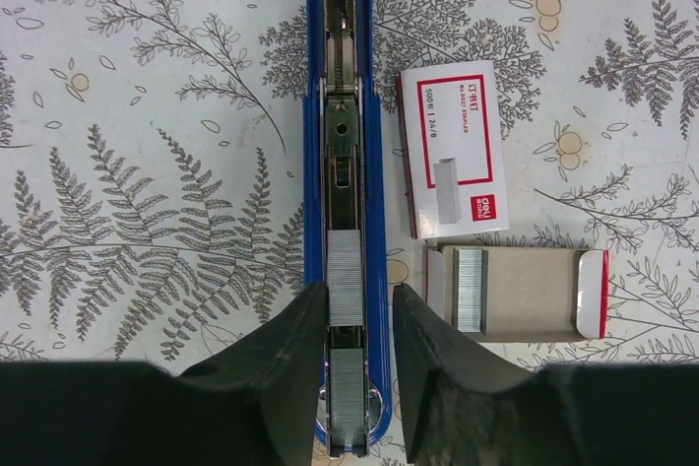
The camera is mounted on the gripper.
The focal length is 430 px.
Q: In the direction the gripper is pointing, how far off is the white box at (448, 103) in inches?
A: 2.7 inches.
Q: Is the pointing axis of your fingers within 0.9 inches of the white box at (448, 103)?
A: No.
